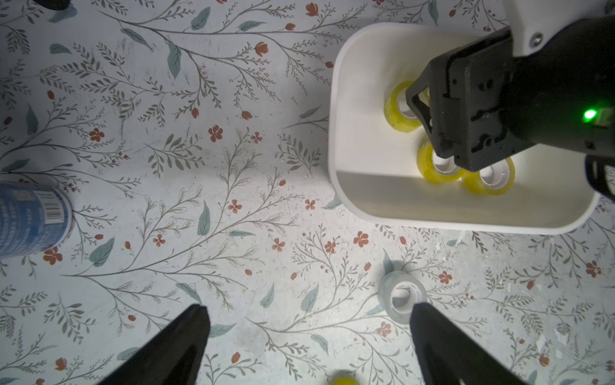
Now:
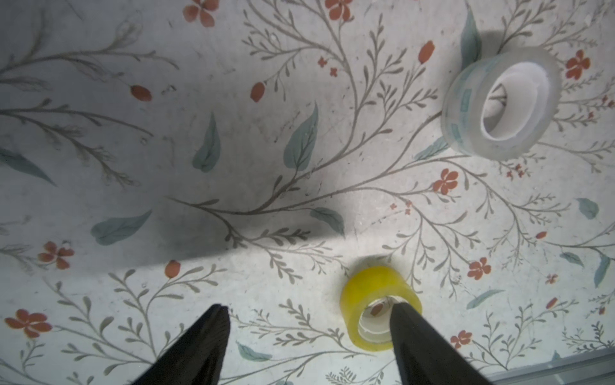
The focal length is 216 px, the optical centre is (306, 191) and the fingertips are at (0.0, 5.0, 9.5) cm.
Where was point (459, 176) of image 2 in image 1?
[391, 327]
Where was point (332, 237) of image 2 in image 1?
[320, 353]
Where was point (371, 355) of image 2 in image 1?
out of view
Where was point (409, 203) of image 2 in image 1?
[364, 338]
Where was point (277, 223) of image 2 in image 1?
[293, 339]
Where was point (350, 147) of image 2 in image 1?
[332, 304]
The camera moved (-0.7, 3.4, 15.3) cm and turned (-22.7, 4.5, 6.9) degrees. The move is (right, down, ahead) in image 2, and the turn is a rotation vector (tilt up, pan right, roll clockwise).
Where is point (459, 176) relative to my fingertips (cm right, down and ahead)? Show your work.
Match in image 1: (391, 327)
Lens distortion: small
Corrected for the turn = (391, 327) rotated by (22.7, -4.5, -6.9) degrees = (370, 217)
Disparity in x = 370 - 459 = -89 px
Pixels from centre = 370 - 306 = 64 px
Depth = (focal length * move right - pixels from centre * move ahead) / disparity = (216 * (-0.7) - 64 * 15.3) / (-89) = (-151.2 - 979.2) / (-89) = -1130.4 / (-89) = 12.7 cm
Right of the camera = (x - centre x) * depth / focal length = (459 - 306) * 12.7 / 216 = 9.0 cm
Down from the camera = (y - centre y) * depth / focal length = (176 - 191) * 12.7 / 216 = -0.9 cm
From the fingertips = (right, down, depth) - fingertips = (9.0, -0.9, 12.7) - (0.0, 5.0, 9.5) = (9.0, -5.9, 3.2) cm
Between the fingers? no
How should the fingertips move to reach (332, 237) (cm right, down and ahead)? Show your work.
Match in image 1: (320, 353)
Lens distortion: small
Corrected for the turn = (320, 353) rotated by (22.7, -4.5, -6.9) degrees = (313, 244)
Disparity in x = 313 - 332 = -19 px
Pixels from centre = 313 - 306 = 7 px
Depth = (focal length * move right - pixels from centre * move ahead) / disparity = (216 * (-0.7) - 7 * 15.3) / (-19) = (-151.2 - 107.1) / (-19) = -258.3 / (-19) = 13.6 cm
Right of the camera ~ 1.6 cm
Down from the camera ~ 2.7 cm
From the fingertips = (right, down, depth) - fingertips = (1.6, 2.7, 13.6) - (0.0, 5.0, 9.5) = (1.6, -2.3, 4.1) cm
Between the fingers? no
